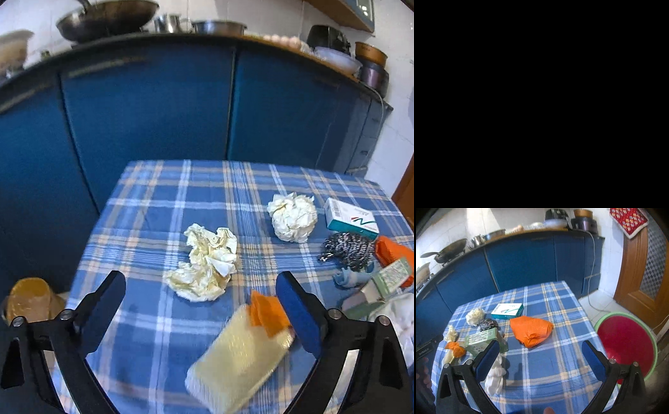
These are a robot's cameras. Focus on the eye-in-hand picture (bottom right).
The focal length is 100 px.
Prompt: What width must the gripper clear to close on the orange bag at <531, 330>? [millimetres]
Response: Around 77 mm across.

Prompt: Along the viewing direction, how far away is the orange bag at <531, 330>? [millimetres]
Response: Around 185 mm.

